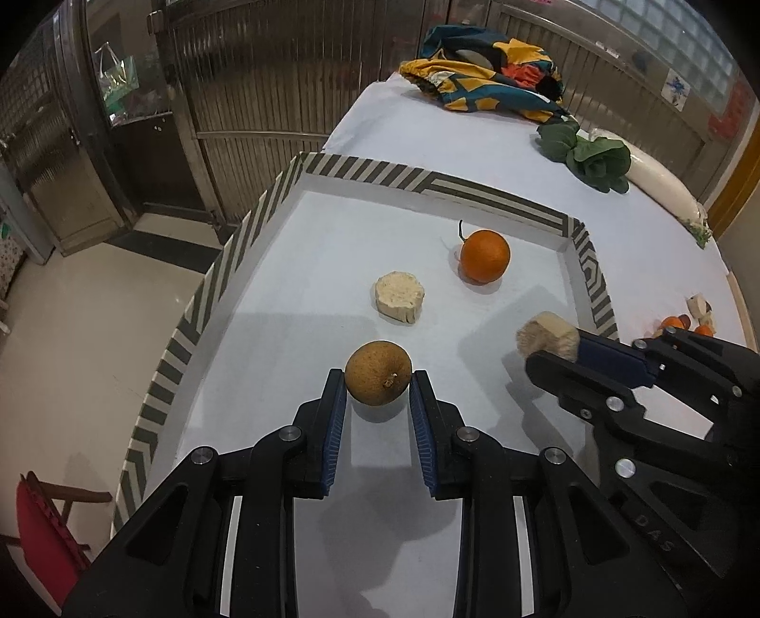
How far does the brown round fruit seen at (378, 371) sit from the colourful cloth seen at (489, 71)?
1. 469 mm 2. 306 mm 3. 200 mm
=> 1
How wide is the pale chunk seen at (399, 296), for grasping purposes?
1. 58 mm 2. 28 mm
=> 2
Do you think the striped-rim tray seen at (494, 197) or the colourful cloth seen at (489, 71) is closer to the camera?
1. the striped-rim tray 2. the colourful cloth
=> 1
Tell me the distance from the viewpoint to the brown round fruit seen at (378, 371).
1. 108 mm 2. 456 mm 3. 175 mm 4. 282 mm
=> 1
